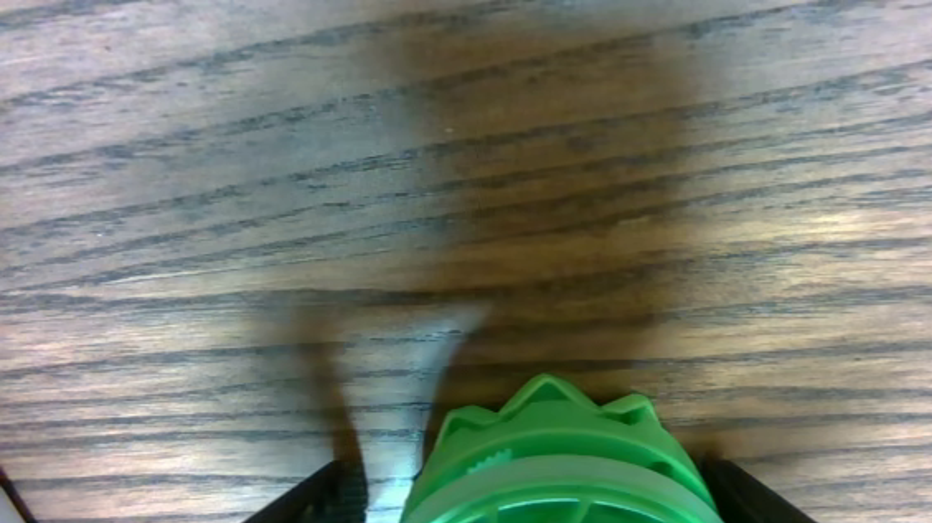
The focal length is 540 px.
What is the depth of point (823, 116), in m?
0.07
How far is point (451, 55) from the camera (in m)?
0.07
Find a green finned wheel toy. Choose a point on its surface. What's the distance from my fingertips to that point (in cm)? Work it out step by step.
Where the fingertips would meet: at (522, 491), depth ≈ 9.5 cm
Green finned wheel toy: at (561, 512), depth ≈ 6.9 cm
Forward = object depth - fingertip depth = 6.9 - 9.5 = -2.6 cm
Right of the fingertips ≈ 0.5 cm
Down from the fingertips ≈ -0.7 cm
Distance = sqrt(forward^2 + right^2 + down^2) = sqrt((-2.6)^2 + 0.5^2 + (-0.7)^2) = 2.7 cm
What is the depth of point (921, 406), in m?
0.09
